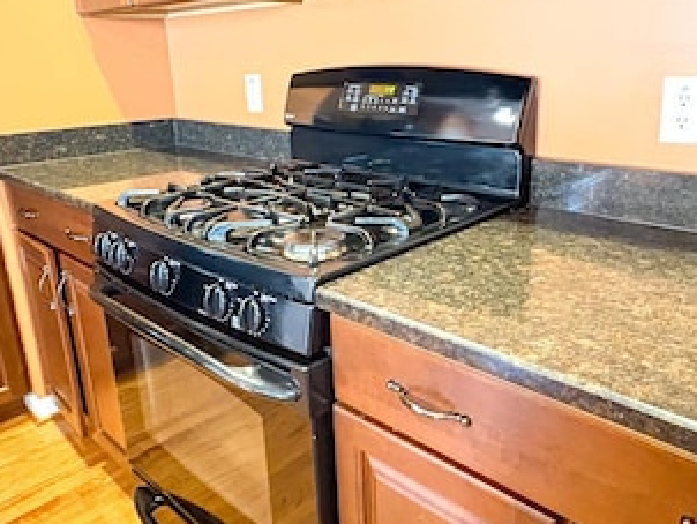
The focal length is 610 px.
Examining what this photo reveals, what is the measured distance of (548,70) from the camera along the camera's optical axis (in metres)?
1.20

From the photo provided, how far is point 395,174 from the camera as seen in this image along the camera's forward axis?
4.68 ft

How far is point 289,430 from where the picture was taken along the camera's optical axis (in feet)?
3.28

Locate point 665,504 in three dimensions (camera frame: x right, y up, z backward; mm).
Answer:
(325, -244, -615)

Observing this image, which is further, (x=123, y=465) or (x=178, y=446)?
(x=123, y=465)

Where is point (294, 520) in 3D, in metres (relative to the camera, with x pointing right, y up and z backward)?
(-0.09, -0.43, -1.07)

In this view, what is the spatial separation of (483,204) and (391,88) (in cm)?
39

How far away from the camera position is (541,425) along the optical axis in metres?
0.70

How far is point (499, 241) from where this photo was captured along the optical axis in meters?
1.06

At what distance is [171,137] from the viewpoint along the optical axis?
90.9 inches

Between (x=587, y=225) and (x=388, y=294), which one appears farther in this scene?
(x=587, y=225)

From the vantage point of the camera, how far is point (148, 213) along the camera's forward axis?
1.30 metres

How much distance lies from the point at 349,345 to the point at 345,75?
87cm

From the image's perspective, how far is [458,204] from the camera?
4.05ft

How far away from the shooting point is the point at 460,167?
51.4 inches

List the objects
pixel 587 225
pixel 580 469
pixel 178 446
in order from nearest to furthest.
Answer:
pixel 580 469
pixel 587 225
pixel 178 446

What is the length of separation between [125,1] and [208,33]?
381mm

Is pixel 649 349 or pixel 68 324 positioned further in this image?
pixel 68 324

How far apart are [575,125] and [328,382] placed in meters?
0.71

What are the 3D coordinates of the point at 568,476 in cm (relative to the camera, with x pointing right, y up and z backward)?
(25, -24, -69)

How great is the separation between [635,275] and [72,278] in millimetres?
1438

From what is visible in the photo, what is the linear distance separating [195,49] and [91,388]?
3.80 ft

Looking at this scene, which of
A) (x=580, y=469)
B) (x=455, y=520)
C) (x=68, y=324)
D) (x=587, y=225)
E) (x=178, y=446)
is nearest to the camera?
(x=580, y=469)
